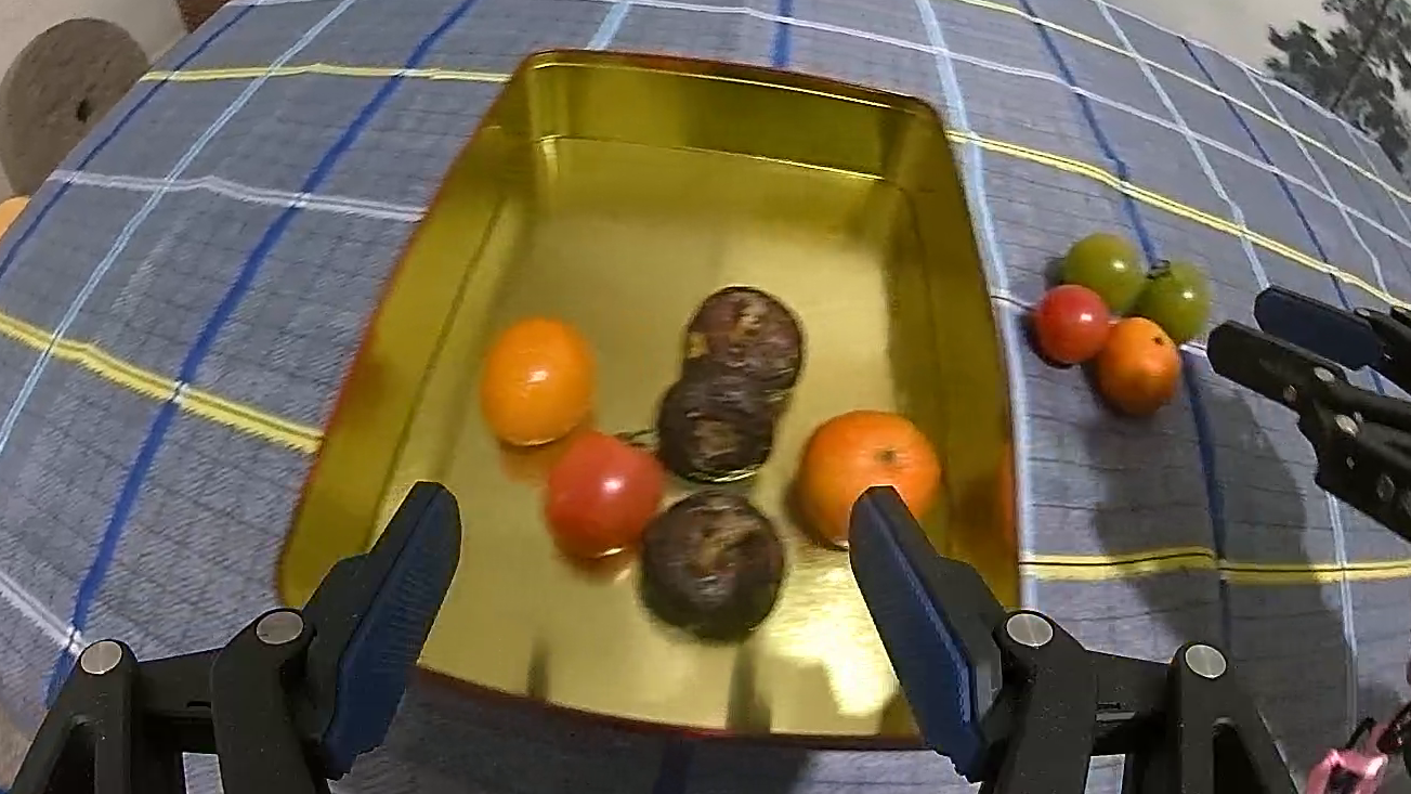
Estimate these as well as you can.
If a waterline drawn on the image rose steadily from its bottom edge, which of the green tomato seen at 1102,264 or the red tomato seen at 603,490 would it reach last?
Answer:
The green tomato
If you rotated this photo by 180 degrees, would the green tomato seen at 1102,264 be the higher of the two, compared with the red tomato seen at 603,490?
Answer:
No
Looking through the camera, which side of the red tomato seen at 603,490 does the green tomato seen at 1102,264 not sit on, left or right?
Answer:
Left
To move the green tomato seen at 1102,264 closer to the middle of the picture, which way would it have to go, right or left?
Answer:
Left
